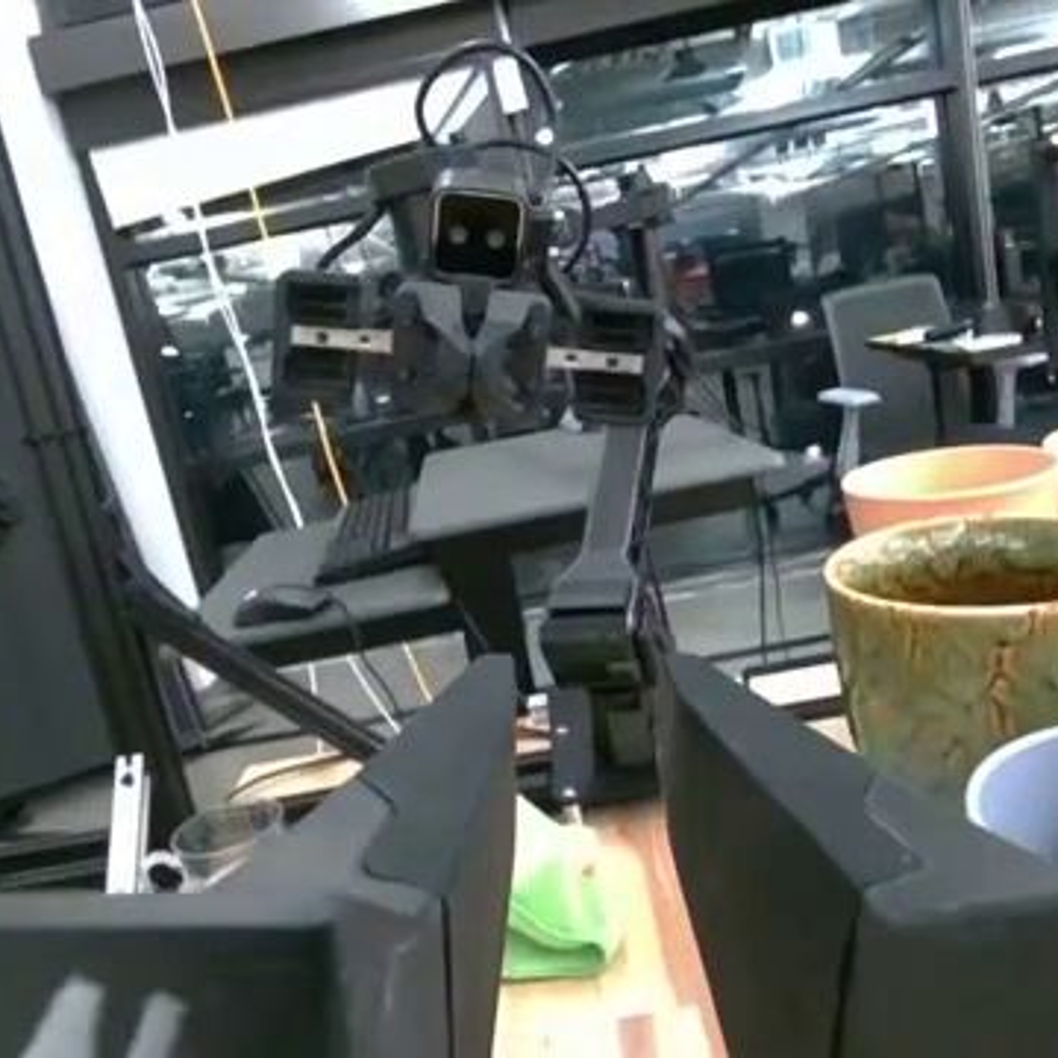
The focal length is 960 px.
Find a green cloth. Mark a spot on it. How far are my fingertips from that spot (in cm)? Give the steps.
Where the fingertips would meet: at (599, 691), depth ≈ 10.9 cm
Green cloth: at (562, 924), depth ≈ 57.4 cm
Ahead = object depth - fingertip depth = 57.4 - 10.9 = 46.5 cm
Right of the fingertips ≈ 2.3 cm
Down from the fingertips ≈ 22.0 cm
Straight-line distance = √(ahead² + right² + down²) = √(46.5² + 2.3² + 22.0²) = 51.5 cm
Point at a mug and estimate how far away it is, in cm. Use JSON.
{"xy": [994, 612], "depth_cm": 28.0}
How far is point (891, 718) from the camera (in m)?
0.310
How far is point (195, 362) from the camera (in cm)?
383.4
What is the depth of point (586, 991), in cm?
55.4
